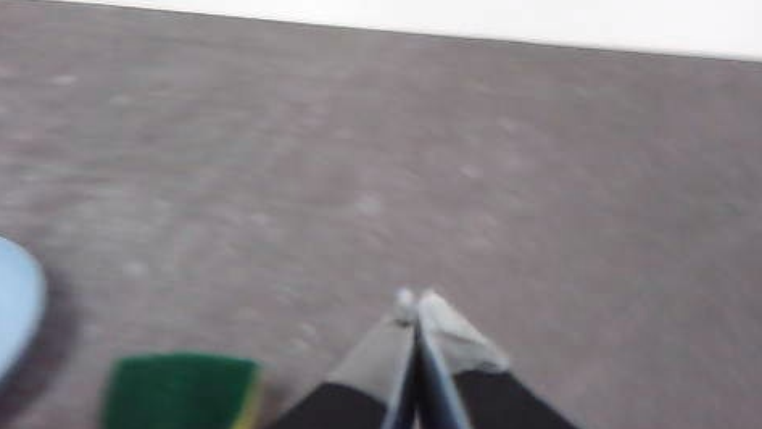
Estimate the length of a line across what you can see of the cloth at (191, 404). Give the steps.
True size ≈ 6.9 cm
Endpoints: (102, 404), (260, 404)
Size in pixels = 260 - 102 = 158 px
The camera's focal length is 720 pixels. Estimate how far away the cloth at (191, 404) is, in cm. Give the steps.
Depth = focal length × true size / size in pixels = 720 × 6.9 / 158 = 31.4 cm
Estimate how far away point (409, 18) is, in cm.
79.5
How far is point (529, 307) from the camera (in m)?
0.422
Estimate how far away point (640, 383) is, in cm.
37.4
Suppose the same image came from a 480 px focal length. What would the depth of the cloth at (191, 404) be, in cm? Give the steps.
Depth = focal length × true size / size in pixels = 480 × 6.9 / 158 = 21.0 cm
